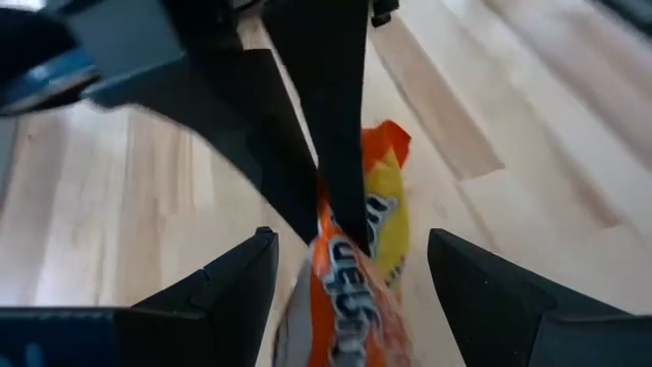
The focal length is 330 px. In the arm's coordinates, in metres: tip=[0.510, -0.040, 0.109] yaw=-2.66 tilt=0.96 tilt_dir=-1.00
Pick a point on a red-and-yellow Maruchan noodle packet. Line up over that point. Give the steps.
Red-and-yellow Maruchan noodle packet: at (340, 330)
Going straight down, the gripper lands at: (358, 244)
Error right in the image ≈ -0.005 m
Error up in the image ≈ -0.030 m
Image right, in the arm's axes = (cos(yaw), sin(yaw)) = (cos(-2.66), sin(-2.66)) = (-0.886, -0.463)
Image up, in the arm's axes = (-sin(yaw), cos(yaw)) = (0.463, -0.886)
Move = error right × image right + error up × image up = -0.005 × (-0.886, -0.463) + (-0.030) × (0.463, -0.886) = (-0.009, 0.029) m
New position = tip + move = (0.510, -0.040) + (-0.009, 0.029) = (0.501, -0.011) m
Length of the move = √((-0.009)² + 0.029²) = 0.030 m
Already lined up (within 0.02 m)? 0.030 ≥ 0.02, so no
